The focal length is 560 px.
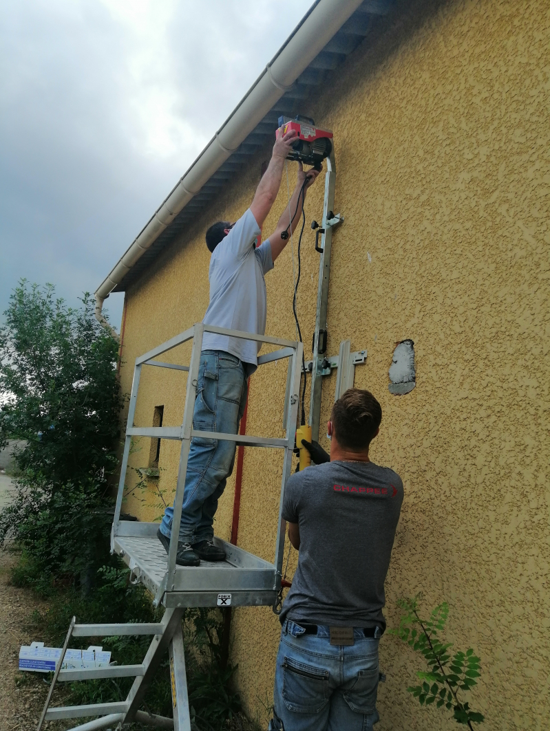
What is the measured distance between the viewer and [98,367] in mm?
8655

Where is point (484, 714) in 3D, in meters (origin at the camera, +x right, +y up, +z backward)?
(0.65, -1.09, -1.74)

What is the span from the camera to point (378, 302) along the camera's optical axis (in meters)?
2.59

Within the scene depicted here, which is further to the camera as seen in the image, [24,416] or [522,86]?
[24,416]

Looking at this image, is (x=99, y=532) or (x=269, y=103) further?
(x=99, y=532)

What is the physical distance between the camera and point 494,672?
174cm

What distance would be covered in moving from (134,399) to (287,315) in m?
1.08

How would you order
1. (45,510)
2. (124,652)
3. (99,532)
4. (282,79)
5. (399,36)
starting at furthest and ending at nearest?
1. (45,510)
2. (99,532)
3. (124,652)
4. (282,79)
5. (399,36)

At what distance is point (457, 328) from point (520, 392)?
15.0 inches

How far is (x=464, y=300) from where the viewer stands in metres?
2.09

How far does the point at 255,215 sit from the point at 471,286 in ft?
3.61

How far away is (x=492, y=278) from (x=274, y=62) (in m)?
2.14

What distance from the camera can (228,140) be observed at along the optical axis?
422 cm

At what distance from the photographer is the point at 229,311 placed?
8.77 feet

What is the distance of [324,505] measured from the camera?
1824mm

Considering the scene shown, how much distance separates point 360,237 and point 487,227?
0.86m

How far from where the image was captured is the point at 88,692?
3.99 m

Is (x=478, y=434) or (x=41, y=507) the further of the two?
(x=41, y=507)

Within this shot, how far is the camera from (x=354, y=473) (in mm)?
1855

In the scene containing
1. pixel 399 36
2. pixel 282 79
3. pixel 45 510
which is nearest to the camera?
pixel 399 36

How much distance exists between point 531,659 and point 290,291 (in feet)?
8.06

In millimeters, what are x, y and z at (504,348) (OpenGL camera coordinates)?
(776, 58, -1894)

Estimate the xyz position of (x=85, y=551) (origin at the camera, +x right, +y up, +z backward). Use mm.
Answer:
(-2029, -1999, -5995)
